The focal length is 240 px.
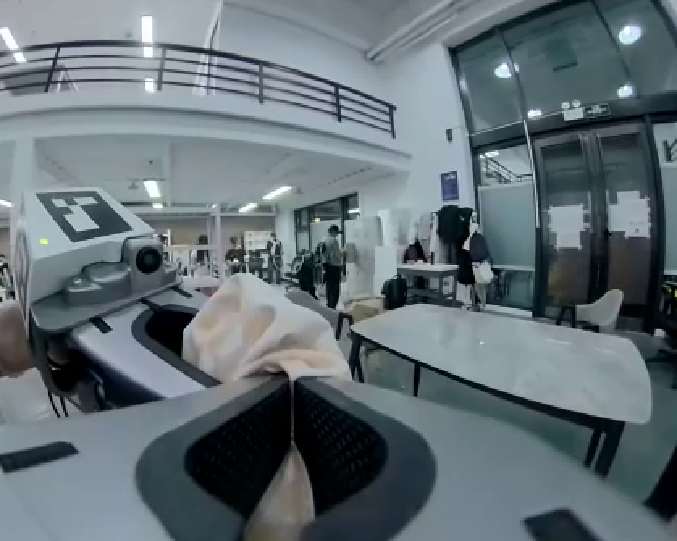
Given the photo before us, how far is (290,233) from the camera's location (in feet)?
19.00

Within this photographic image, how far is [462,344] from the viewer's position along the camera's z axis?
0.91 meters

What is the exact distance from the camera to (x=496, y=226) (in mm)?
3498

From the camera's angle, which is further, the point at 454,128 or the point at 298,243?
the point at 298,243

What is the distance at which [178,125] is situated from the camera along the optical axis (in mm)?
1950

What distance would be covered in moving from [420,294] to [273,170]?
326.1cm

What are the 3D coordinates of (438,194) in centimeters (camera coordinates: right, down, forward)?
(165.9, -121.2, 382.7)

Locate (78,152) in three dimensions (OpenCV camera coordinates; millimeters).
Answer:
(-3426, -1580, 1931)

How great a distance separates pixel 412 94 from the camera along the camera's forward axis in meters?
3.77

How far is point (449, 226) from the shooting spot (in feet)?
11.12

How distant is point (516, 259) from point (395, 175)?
99.02 inches

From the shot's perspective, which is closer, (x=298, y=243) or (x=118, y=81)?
(x=118, y=81)

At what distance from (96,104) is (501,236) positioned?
536.2 cm

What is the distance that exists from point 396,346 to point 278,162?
3.76 meters

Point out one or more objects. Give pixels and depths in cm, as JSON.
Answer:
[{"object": "white table", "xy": [516, 354], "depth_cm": 78.2}]

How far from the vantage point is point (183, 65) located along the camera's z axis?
6.524 ft

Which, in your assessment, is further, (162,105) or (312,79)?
(312,79)

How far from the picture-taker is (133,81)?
1.66 m
